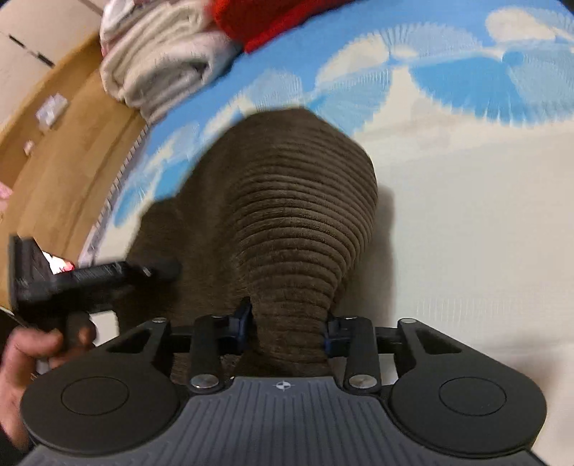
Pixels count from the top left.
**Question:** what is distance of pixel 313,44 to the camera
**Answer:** Approx. 47 cm

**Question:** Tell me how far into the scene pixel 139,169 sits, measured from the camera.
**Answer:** Approx. 81 cm

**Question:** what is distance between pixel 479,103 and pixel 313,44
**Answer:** Approx. 42 cm

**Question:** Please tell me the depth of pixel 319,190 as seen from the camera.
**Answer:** Approx. 13 cm

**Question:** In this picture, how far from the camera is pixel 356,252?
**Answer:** Approx. 13 cm

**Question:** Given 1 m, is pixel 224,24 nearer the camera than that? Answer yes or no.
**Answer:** Yes

